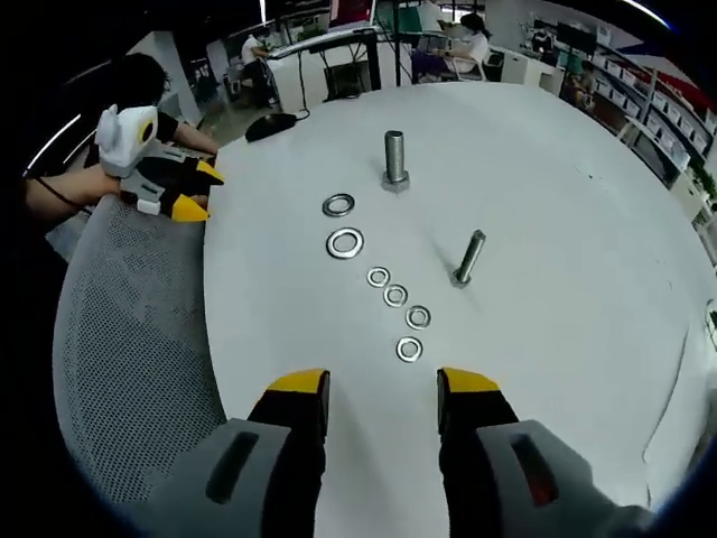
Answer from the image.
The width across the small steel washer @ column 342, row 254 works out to 4 cm.
